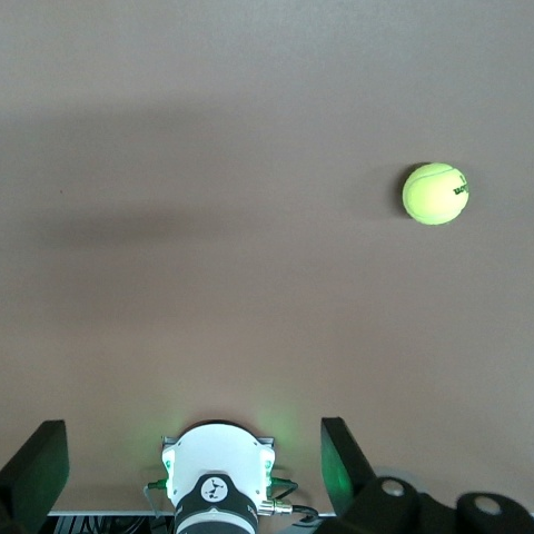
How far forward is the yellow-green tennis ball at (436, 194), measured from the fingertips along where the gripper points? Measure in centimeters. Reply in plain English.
Looking down the gripper's axis, the fingertips are behind the yellow-green tennis ball at (436, 194) by 32 cm.
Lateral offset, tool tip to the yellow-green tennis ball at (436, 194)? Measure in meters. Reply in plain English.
The lateral offset of the yellow-green tennis ball at (436, 194) from the gripper fingertips is 0.25 m to the right.
